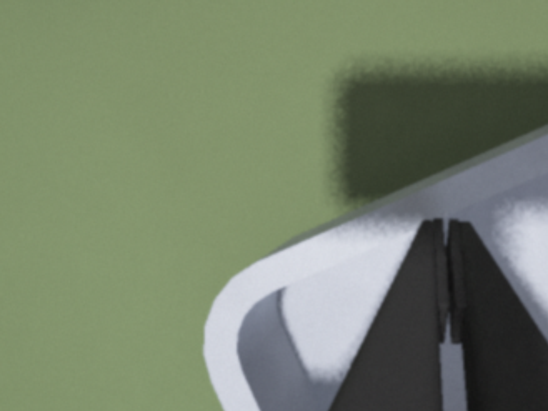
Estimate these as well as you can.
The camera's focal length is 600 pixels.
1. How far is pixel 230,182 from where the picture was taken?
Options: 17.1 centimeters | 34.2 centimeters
17.1 centimeters
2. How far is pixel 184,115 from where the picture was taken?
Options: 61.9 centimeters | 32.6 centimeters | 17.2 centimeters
17.2 centimeters
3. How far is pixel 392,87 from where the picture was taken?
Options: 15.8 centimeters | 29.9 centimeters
15.8 centimeters
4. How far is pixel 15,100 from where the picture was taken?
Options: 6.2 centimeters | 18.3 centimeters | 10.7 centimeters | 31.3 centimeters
18.3 centimeters
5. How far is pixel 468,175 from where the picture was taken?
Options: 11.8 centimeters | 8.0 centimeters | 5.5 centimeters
11.8 centimeters
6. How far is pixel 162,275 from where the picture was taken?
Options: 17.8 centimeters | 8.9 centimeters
17.8 centimeters
